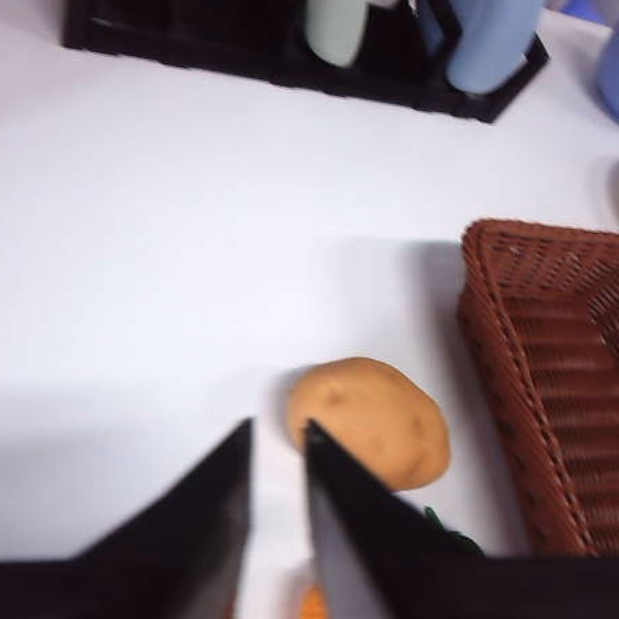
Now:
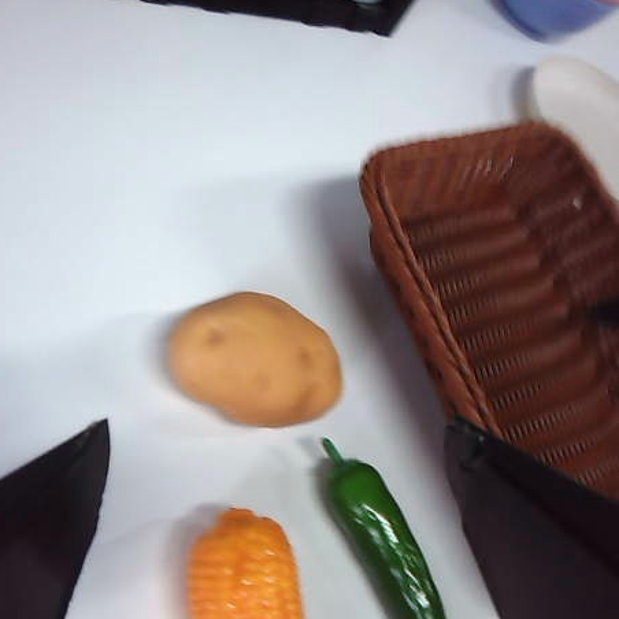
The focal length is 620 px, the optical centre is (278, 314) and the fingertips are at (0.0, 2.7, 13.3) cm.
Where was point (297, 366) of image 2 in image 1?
[411, 433]
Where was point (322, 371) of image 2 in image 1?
[433, 440]
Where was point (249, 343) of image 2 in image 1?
[368, 407]
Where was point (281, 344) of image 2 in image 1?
[396, 411]
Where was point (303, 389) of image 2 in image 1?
[415, 455]
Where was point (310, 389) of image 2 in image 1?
[421, 456]
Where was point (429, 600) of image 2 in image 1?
out of view
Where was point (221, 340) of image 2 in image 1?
[341, 401]
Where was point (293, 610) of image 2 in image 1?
out of view
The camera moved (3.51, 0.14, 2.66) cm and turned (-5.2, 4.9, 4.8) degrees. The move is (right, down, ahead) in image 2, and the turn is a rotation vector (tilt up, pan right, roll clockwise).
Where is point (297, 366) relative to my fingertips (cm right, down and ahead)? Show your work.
Match in image 1: (411, 433)
Lens distortion: small
With the camera's turn undone = (411, 433) rotated by (5.2, -4.9, -4.8) degrees = (362, 365)
Disparity in x = 362 - 297 = 65 px
Pixels from centre = 362 - 278 = 84 px
Depth = (focal length × move right - pixels from centre × move ahead) / disparity = (620 × 3.51 - 84 × 2.66) / 65 = (2176.2 - 223.44) / 65 = 1952.76 / 65 = 30.0 cm
Right of the camera = (x - centre x) × depth / focal length = (297 - 278) × 30.0 / 620 = 0.9 cm
Down from the camera = (y - centre y) × depth / focal length = (366 - 314) × 30.0 / 620 = 2.5 cm
Offset = (right, down, depth) - fingertips = (0.9, 2.5, 30.0) - (0.0, 2.7, 13.3) = (0.9, -0.2, 16.7) cm
If I closed now, would that point be between the fingertips? no
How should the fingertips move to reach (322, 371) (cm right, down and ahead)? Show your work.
Match in image 1: (433, 440)
Lens distortion: small
With the camera's turn undone = (433, 440) rotated by (5.2, -4.9, -4.8) degrees = (383, 370)
Disparity in x = 383 - 322 = 61 px
Pixels from centre = 383 - 278 = 105 px
Depth = (focal length × move right - pixels from centre × move ahead) / disparity = (620 × 3.51 - 105 × 2.66) / 61 = (2176.2 - 279.3) / 61 = 1896.9 / 61 = 31.1 cm
Right of the camera = (x - centre x) × depth / focal length = (322 - 278) × 31.1 / 620 = 2.2 cm
Down from the camera = (y - centre y) × depth / focal length = (371 - 314) × 31.1 / 620 = 2.9 cm
Offset = (right, down, depth) - fingertips = (2.2, 2.9, 31.1) - (0.0, 2.7, 13.3) = (2.2, 0.2, 17.8) cm
If I closed now, would that point be between the fingertips? no
